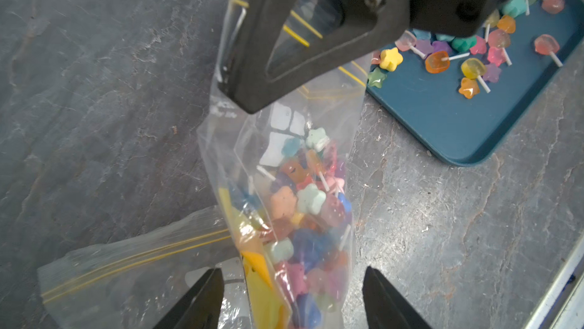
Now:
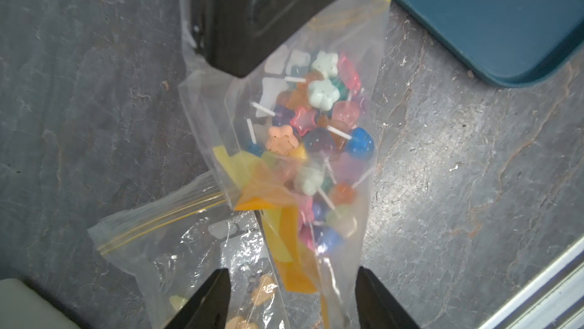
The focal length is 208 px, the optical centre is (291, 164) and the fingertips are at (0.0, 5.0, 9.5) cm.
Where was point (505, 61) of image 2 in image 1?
[452, 147]
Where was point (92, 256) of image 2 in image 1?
[24, 308]
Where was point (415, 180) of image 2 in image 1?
[394, 238]
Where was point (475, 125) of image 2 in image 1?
[437, 193]
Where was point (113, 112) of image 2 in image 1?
[114, 147]
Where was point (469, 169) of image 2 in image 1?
[437, 231]
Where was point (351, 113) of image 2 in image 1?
[336, 171]
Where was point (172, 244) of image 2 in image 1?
[148, 287]
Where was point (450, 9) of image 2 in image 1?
[409, 106]
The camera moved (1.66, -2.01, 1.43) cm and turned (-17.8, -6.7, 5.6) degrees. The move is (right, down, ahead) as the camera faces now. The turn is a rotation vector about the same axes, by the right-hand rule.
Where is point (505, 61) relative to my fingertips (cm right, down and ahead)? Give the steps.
In image 1: (452, 147)
Lens distortion: small, but non-square pixels can throw off triangulation
Depth by eye ≈ 16.7 cm
Right of the camera ≈ 17.3 cm
Down from the camera ≈ -7.8 cm
Offset = (right, down, depth) − fingertips = (17.3, -7.8, 16.7) − (0.0, 5.0, 9.5) = (17.3, -12.8, 7.2) cm
If I closed now, would that point be between the fingertips? no
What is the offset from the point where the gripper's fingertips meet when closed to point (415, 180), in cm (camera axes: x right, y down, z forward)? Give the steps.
In image 1: (394, 238)
Lens distortion: small, but non-square pixels can throw off triangulation
Depth by eye ≈ 18.6 cm
Right of the camera = (x − centre x) × depth ÷ focal length = (415 − 291) × 18.6 ÷ 208 = 11.1 cm
Down from the camera = (y − centre y) × depth ÷ focal length = (180 − 164) × 18.6 ÷ 208 = 1.4 cm
Offset = (right, down, depth) − fingertips = (11.1, 1.4, 18.6) − (0.0, 5.0, 9.5) = (11.1, -3.6, 9.1) cm
If I closed now, would that point be between the fingertips? no
